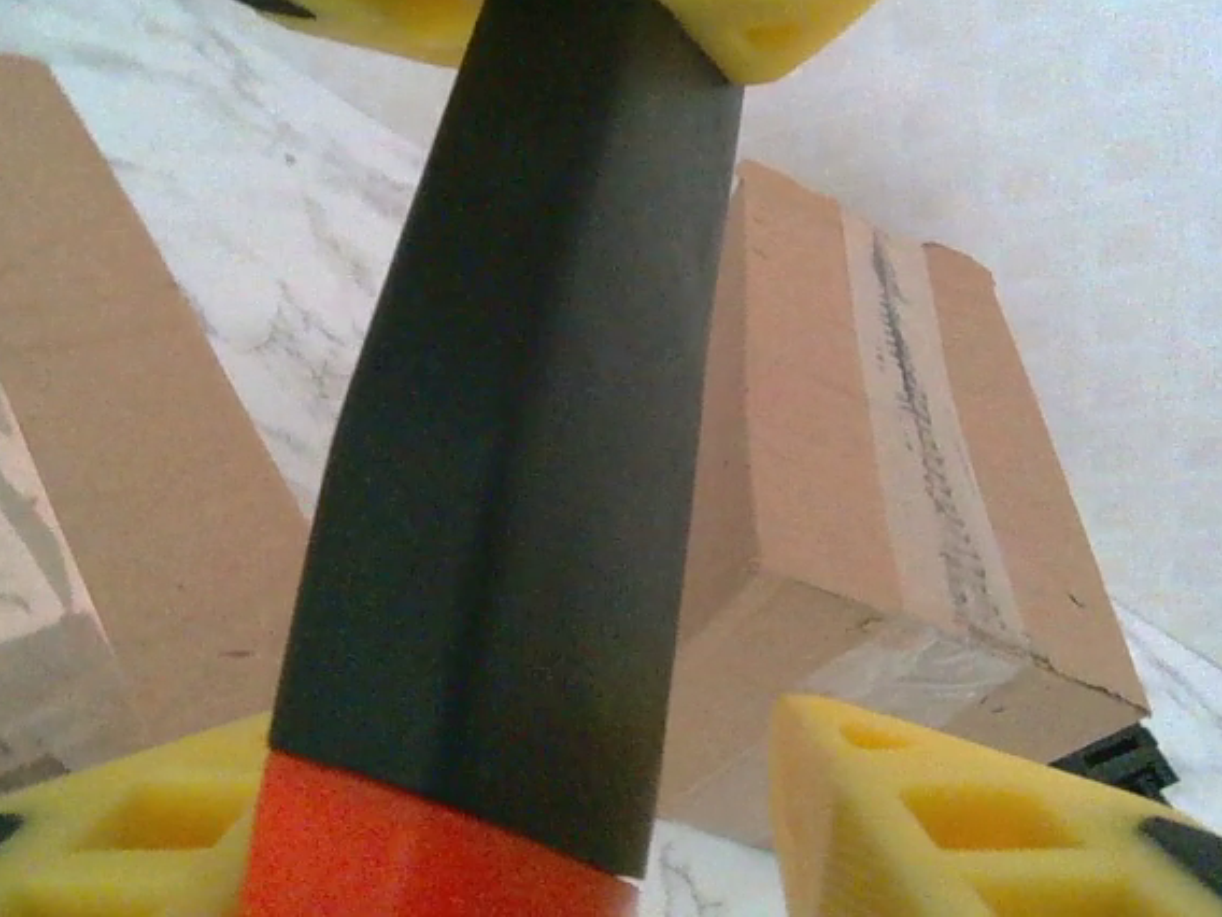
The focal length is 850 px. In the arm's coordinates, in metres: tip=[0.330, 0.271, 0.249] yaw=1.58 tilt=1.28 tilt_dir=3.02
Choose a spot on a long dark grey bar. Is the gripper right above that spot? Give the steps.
Long dark grey bar: at (515, 382)
Spot straight below the gripper: (418, 913)
Error right in the image ≈ -0.026 m (measured in the arm's xy plane; from this camera angle, the point appears right of the landing spot)
Error up in the image ≈ -0.005 m (measured in the arm's xy plane; from this camera angle, the point appears above the landing spot)
Image right, in the arm's axes = (cos(yaw), sin(yaw)) = (cos(1.58), sin(1.58)) = (-0.009, 1.000)
Image up, in the arm's axes = (-sin(yaw), cos(yaw)) = (-1.000, -0.009)
Move = error right × image right + error up × image up = -0.026 × (-0.009, 1.000) + (-0.005) × (-1.000, -0.009) = (0.005, -0.026) m
New position = tip + move = (0.330, 0.271) + (0.005, -0.026) = (0.335, 0.245) m
Length of the move = √(0.005² + (-0.026)²) = 0.026 m
Lined up (within 0.02 m)? 0.026 ≥ 0.02, so no
